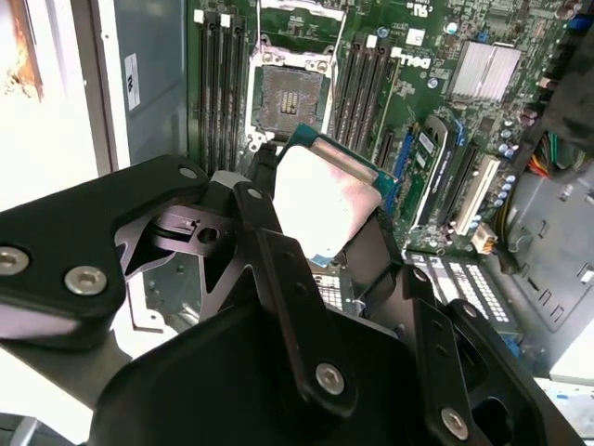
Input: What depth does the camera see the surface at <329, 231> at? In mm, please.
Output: 151
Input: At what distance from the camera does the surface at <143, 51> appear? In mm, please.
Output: 224
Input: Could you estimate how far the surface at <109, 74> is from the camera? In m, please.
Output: 0.177
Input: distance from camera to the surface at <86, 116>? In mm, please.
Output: 187
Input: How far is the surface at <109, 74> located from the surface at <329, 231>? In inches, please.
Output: 5.1
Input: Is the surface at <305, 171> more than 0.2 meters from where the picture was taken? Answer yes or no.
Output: no
